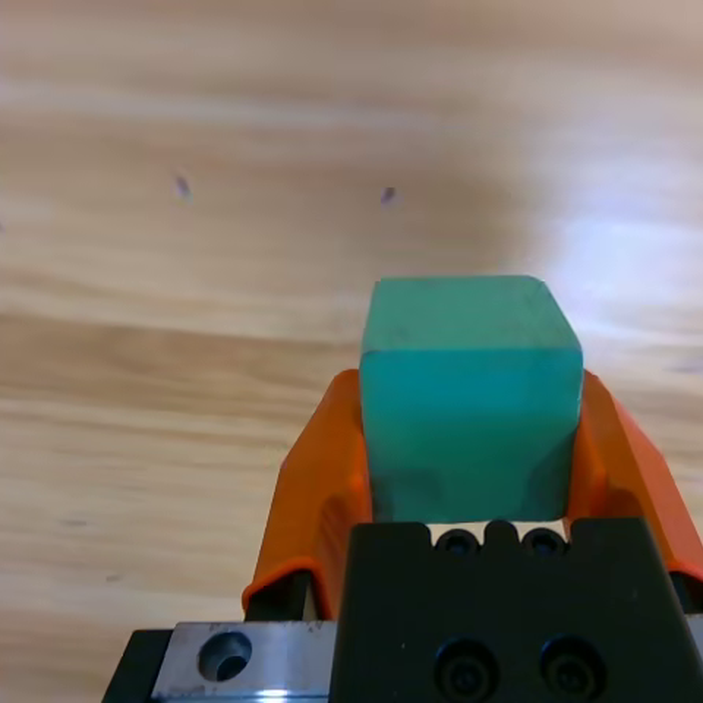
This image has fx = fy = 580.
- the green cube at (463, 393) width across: 4.1cm
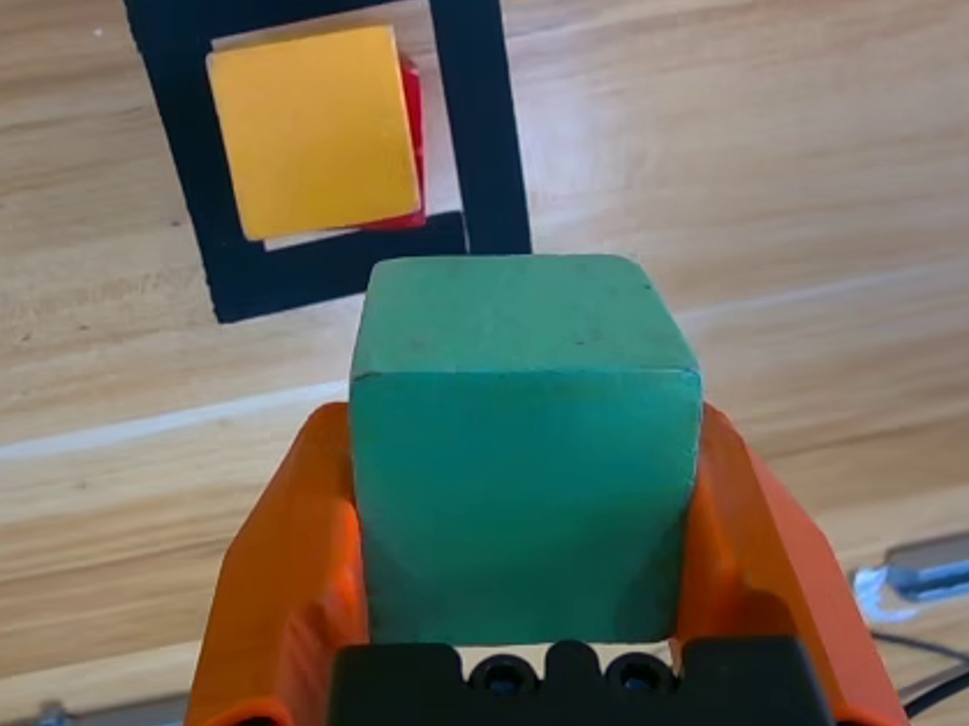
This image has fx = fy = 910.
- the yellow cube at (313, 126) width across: 3.9cm
